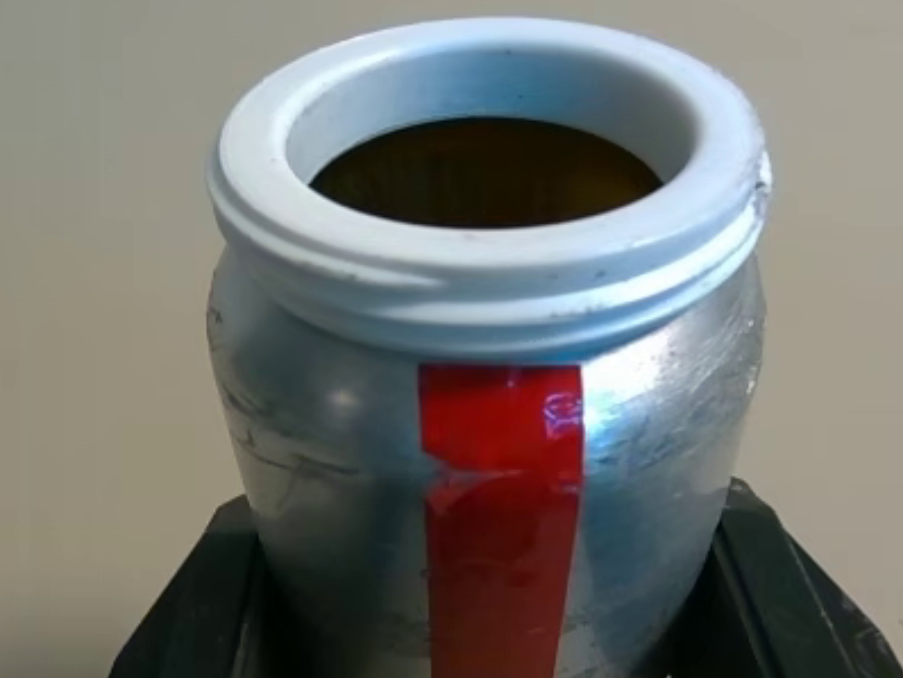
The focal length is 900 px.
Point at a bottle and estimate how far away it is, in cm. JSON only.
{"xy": [486, 459], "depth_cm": 7.2}
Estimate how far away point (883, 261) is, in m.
0.290
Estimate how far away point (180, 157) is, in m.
0.330
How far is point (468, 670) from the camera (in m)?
0.088
